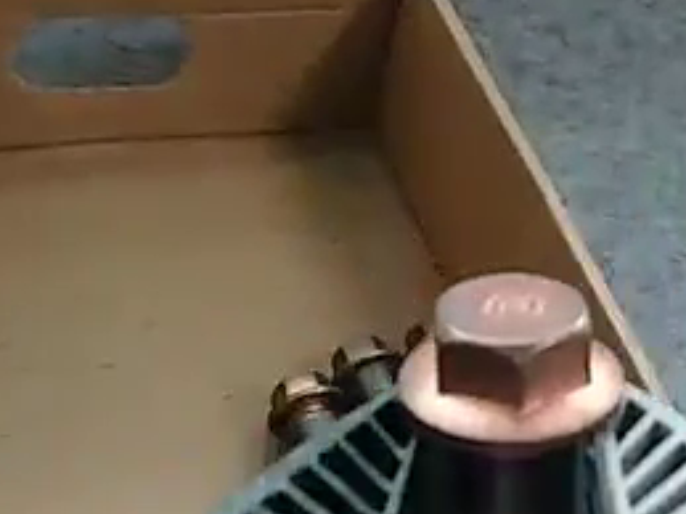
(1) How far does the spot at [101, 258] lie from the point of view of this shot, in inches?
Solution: 13.8
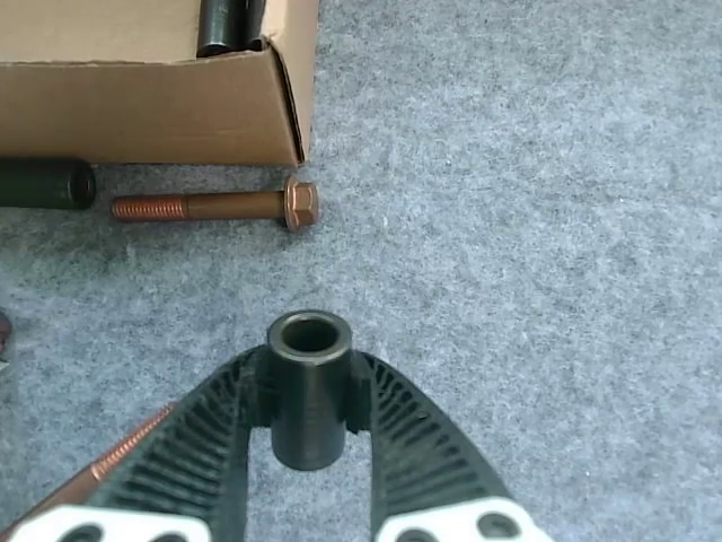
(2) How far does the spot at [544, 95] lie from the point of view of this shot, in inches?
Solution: 8.0
